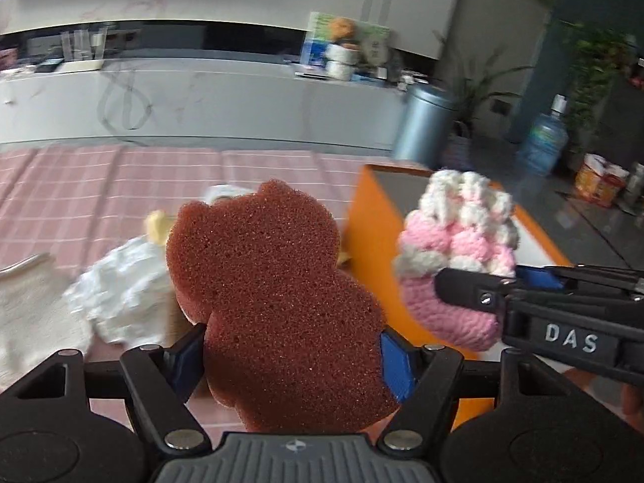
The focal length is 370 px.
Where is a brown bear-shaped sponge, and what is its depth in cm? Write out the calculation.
Location: (273, 303)
Edges: (204, 347), (368, 291)
Size in pixels = √((368 - 204)² + (347 - 291)²) = 173 px
Actual size ≈ 6.3 cm
Distance from the camera = focal length · actual size / size in pixels = 370 · 6.3 / 173 = 13.5 cm
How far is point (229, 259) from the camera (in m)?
0.137
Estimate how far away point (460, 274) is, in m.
0.170
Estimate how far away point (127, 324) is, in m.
0.293
